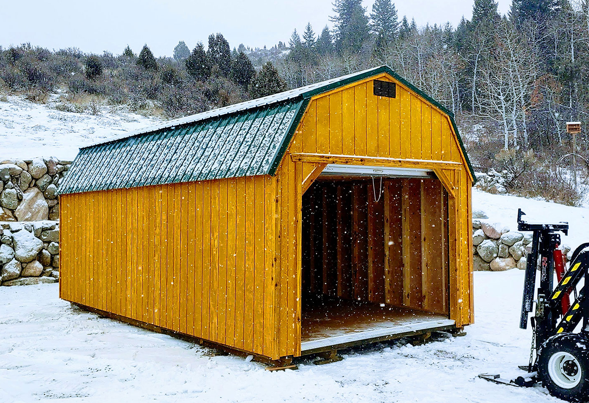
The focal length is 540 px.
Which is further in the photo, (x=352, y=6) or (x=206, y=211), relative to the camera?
(x=352, y=6)

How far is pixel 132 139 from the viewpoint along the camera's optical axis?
29.7 ft

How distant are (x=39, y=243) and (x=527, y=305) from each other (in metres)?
11.0

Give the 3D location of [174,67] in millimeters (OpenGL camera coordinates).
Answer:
(-6310, 7077, -28744)

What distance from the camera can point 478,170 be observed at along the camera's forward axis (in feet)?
68.7

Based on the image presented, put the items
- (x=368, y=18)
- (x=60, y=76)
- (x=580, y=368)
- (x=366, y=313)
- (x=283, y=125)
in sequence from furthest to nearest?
(x=368, y=18), (x=60, y=76), (x=366, y=313), (x=283, y=125), (x=580, y=368)

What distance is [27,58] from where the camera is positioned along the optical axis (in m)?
25.7

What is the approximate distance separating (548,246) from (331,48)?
50348 mm

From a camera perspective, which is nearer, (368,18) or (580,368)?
(580,368)

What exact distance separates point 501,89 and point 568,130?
10152 millimetres

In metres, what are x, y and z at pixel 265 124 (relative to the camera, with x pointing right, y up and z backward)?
(-0.34, 0.89, -6.33)

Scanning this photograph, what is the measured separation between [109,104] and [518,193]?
54.2ft

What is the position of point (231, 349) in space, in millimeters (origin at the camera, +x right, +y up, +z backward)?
(-752, -1769, -6505)

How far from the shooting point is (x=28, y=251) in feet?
40.9

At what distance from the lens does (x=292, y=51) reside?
4969 cm

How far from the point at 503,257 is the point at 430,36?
30.2m

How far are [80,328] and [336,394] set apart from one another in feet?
15.7

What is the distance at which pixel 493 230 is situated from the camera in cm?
1268

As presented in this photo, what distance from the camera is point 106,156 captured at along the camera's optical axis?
956cm

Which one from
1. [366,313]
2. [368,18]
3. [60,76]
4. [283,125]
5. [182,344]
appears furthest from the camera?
[368,18]

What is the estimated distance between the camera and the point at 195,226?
23.0 ft

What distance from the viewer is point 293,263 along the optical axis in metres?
5.96

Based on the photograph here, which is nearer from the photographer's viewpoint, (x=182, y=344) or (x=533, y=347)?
(x=533, y=347)
